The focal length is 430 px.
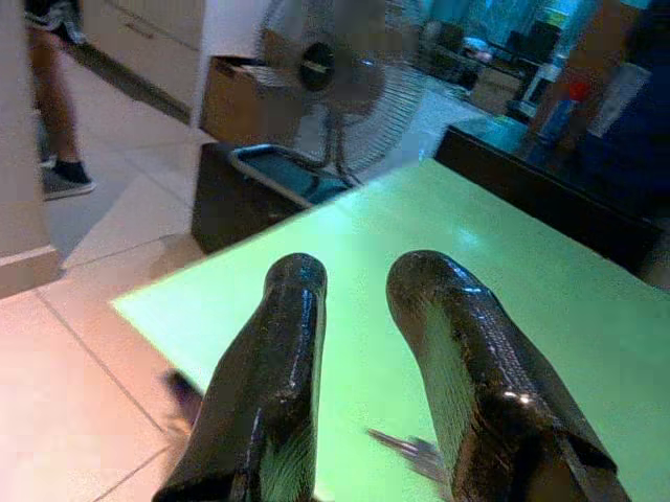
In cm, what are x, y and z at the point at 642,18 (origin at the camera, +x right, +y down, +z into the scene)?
(69.1, -51.2, 96.9)

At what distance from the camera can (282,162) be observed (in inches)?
43.15

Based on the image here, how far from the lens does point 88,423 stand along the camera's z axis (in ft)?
2.524

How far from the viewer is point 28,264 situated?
923mm

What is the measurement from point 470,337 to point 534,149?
3.775 feet

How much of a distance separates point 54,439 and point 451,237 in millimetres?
743

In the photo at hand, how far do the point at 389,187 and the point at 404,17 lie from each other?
38.3cm

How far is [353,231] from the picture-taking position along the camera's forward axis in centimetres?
48.5

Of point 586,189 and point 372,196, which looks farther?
point 586,189

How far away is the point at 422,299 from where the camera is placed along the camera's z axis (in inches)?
3.39

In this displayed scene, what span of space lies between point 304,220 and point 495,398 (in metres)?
0.419

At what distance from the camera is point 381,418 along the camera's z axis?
0.978 feet

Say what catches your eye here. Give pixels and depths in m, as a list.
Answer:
- keys (410,451): 0.285 m

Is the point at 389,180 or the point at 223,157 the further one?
the point at 223,157

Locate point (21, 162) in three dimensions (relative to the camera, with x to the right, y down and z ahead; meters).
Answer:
(-0.613, -0.161, 0.834)

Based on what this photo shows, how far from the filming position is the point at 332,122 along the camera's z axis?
96.3 cm

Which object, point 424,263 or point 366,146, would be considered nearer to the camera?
point 424,263

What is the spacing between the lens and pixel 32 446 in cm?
71.9
